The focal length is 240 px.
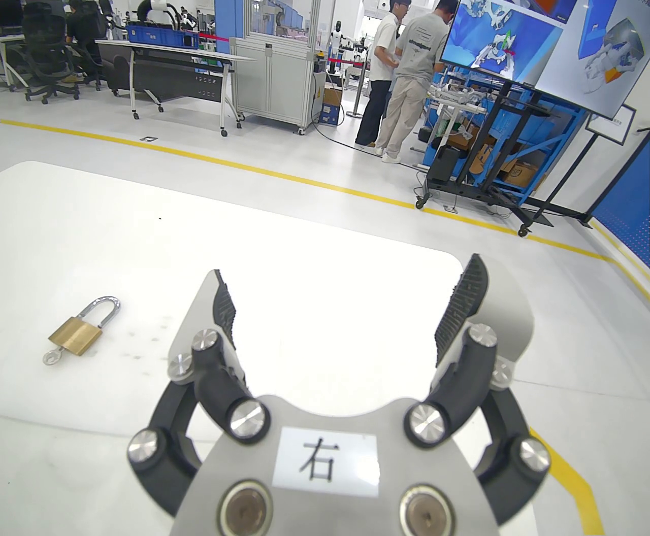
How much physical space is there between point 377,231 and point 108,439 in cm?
176.4

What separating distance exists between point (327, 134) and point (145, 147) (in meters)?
2.219

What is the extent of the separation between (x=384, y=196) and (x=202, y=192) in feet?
5.091

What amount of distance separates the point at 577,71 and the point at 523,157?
1102 mm

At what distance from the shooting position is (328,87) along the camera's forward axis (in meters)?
3.577

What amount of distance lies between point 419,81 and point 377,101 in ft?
2.463

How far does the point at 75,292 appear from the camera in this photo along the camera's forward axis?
0.300m

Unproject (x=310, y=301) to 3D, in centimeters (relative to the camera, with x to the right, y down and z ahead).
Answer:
(-2.7, 7.0, 36.4)

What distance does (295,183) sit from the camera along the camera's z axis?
2.169m

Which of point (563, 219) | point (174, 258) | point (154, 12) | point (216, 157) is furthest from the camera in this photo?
point (154, 12)

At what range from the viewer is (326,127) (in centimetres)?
363.5

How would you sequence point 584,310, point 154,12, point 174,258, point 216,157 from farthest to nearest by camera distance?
1. point 154,12
2. point 216,157
3. point 584,310
4. point 174,258

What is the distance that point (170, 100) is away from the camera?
3317 millimetres

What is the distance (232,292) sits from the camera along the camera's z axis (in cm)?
34.8

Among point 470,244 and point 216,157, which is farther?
point 216,157

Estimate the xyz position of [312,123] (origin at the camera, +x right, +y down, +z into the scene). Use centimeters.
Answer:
(-24.8, -197.9, 365.4)

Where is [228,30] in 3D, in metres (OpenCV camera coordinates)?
(-2.569, -5.650, 5.756)

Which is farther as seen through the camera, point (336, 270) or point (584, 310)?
point (584, 310)

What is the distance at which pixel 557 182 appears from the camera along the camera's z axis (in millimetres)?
2457

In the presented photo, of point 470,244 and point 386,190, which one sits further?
point 386,190

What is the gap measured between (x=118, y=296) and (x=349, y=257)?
35.7 centimetres

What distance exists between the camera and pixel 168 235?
1.333 ft

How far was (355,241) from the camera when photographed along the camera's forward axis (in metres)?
0.488
